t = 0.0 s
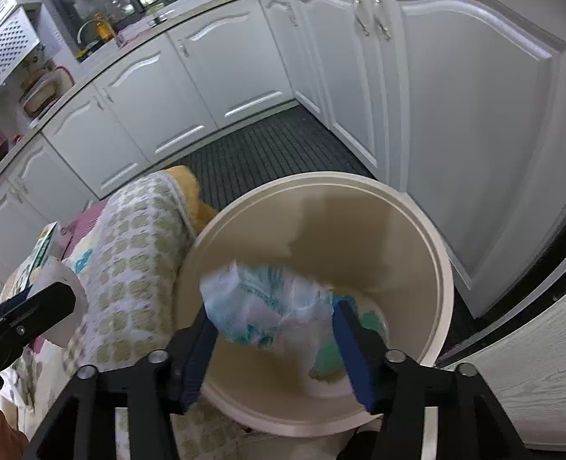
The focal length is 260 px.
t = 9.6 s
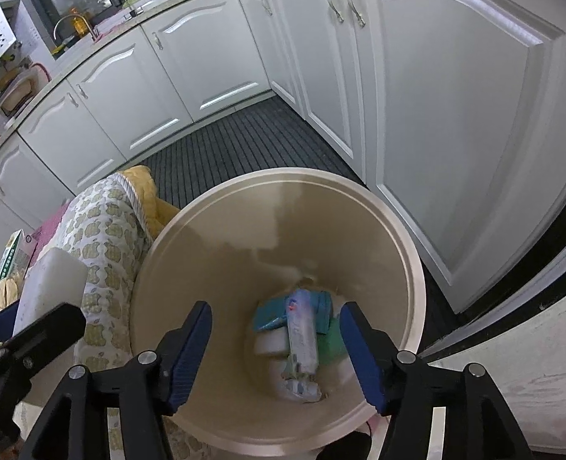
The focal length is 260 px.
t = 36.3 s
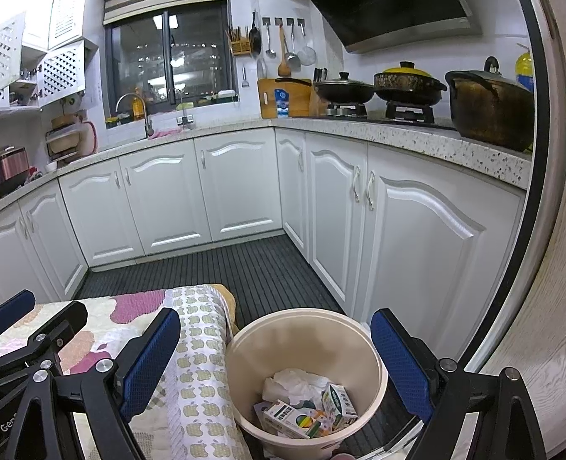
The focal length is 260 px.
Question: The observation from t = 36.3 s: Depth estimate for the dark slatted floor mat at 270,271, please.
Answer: around 134.9 centimetres

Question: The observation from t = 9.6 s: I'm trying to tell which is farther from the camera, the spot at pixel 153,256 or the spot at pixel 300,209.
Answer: the spot at pixel 300,209

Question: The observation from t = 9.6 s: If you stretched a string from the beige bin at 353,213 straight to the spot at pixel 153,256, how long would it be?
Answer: around 20.9 centimetres

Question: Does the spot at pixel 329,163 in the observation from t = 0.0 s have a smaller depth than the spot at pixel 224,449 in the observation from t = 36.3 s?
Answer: nope

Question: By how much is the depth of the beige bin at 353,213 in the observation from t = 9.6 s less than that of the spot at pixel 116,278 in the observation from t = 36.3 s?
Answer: 108.7 centimetres

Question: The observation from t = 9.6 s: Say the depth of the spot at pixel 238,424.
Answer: around 17.1 centimetres

